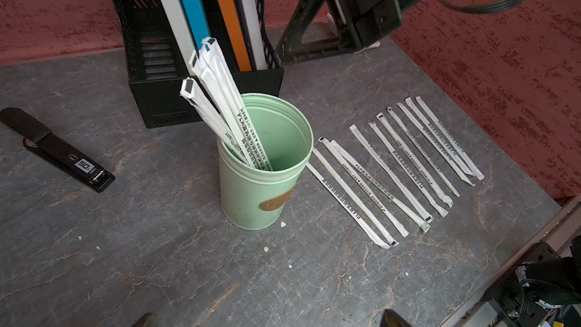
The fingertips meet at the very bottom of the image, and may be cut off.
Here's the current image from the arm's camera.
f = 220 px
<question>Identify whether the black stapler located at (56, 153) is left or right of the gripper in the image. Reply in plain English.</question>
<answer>Left, judging by the image.</answer>
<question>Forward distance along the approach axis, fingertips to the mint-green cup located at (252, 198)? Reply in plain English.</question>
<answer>Around 0.17 meters to go.</answer>
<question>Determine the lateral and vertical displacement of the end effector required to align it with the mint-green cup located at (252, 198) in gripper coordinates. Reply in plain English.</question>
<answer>Move the gripper 0.02 meters left and 0.03 meters down.</answer>
